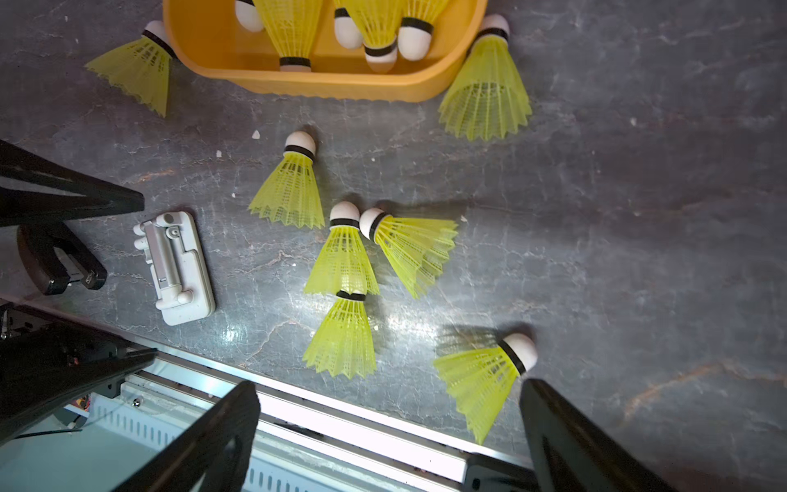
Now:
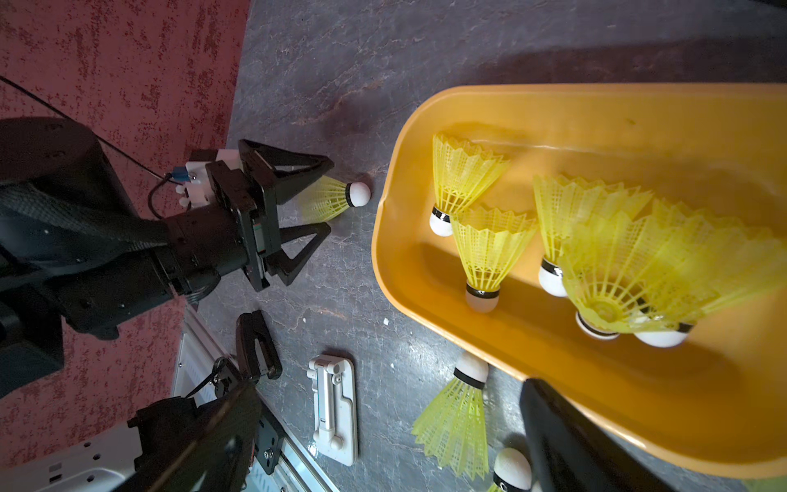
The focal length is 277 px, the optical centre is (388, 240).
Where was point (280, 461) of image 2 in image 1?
[131, 377]
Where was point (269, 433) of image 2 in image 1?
[104, 350]
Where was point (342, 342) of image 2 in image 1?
[175, 200]
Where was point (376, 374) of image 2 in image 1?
[219, 213]
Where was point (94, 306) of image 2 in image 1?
moved
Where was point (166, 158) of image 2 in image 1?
out of view
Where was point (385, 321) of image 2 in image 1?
[218, 154]
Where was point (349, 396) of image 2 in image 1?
[193, 247]
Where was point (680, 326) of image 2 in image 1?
[422, 24]
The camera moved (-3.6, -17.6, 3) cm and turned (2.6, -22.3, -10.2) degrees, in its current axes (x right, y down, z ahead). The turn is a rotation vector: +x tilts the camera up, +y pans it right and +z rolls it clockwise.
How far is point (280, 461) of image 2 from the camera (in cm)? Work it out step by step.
Match in image 1: (131, 377)
Lens distortion: small, but non-square pixels can throw off triangulation
Estimated depth ≈ 41.1 cm
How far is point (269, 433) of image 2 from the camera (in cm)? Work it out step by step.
Match in image 1: (104, 350)
Lens distortion: small, but non-square pixels can throw off triangulation
Estimated depth ≈ 41.3 cm
